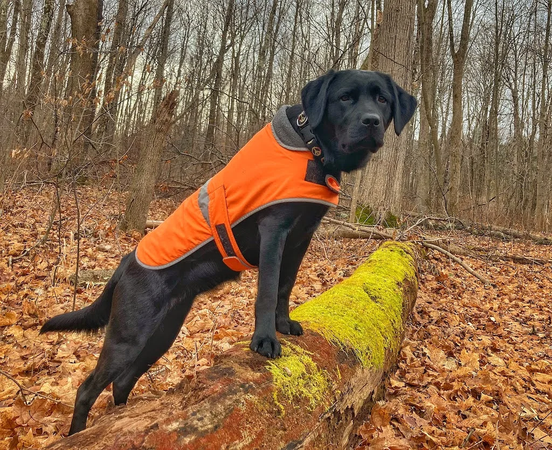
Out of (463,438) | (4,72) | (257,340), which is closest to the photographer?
(257,340)

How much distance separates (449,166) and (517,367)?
561 inches

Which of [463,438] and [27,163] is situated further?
[27,163]

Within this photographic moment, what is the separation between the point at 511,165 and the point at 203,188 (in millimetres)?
26520

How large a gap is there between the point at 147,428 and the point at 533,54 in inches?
1055

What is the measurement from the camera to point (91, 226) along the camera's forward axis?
7742mm

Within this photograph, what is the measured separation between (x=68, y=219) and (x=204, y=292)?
6024mm

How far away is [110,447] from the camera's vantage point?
1351 millimetres

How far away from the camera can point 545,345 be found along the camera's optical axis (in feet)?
14.1

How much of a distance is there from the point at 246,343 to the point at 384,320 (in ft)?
4.79

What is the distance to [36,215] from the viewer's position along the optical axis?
8.20 m

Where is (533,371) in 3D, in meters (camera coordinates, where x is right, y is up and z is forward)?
(2.47, -1.40, 3.66)

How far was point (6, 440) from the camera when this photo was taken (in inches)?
94.0

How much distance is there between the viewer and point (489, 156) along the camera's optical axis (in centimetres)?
2222

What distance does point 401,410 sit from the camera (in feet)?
9.41

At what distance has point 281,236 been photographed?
89.0 inches

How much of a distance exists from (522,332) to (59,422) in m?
5.00

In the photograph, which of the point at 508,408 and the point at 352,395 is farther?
the point at 508,408

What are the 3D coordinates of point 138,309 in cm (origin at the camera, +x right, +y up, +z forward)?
(-83, -51, 231)

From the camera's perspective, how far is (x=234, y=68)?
66.5 ft

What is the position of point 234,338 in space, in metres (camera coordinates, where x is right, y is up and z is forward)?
(-0.44, -1.19, 4.03)

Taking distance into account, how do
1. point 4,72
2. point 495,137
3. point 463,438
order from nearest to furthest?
point 463,438
point 4,72
point 495,137

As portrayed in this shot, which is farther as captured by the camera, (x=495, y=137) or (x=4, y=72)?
(x=495, y=137)
